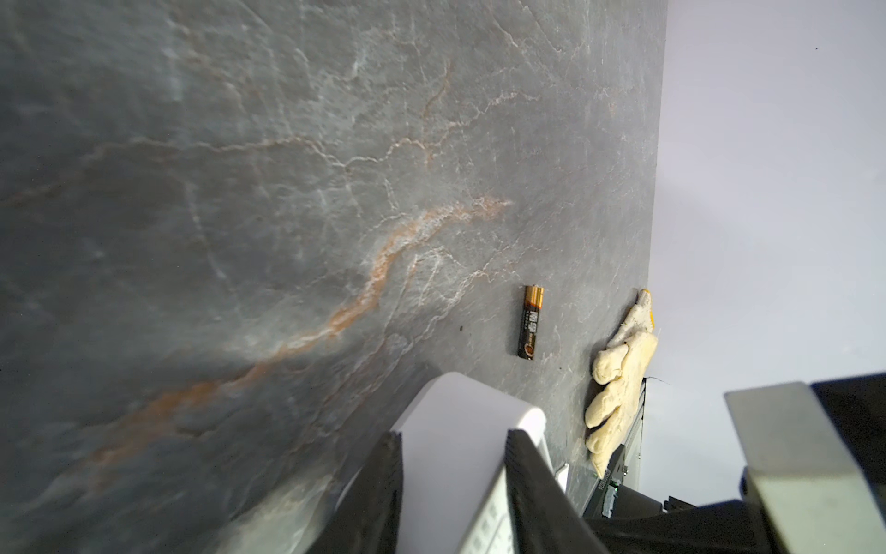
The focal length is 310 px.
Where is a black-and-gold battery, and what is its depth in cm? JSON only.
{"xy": [533, 291], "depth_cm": 19.3}
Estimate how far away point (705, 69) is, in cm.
51.4
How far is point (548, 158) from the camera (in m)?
0.209
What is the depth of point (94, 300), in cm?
6.1
